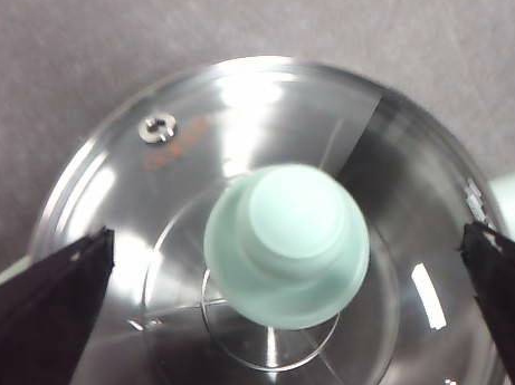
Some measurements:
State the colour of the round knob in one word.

Green

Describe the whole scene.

A clear glass lid with a pale mint knob and a shiny metal rim is seen from above, with bright reflections on the glass. The surface around it is greyish, and dark gripper fingers reach in from the left and right edges. Bits of something pale green show at the sides.

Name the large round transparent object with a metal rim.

It is a glass pot lid.

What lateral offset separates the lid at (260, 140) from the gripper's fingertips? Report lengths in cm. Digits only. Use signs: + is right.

-1.3

